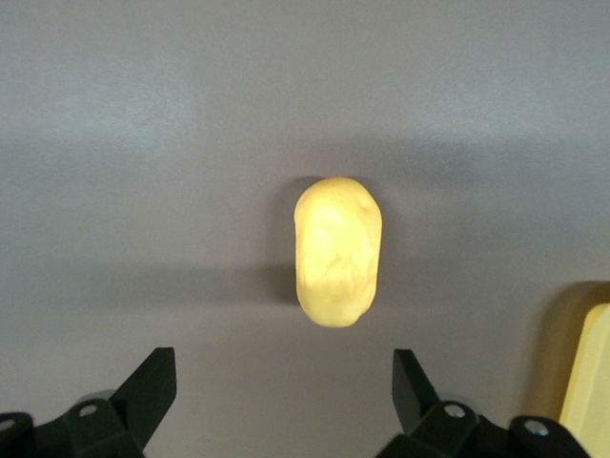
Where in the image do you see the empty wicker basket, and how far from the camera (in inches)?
no empty wicker basket in this image
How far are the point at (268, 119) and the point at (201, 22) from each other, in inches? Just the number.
2.7
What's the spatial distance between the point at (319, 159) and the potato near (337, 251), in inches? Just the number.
2.8
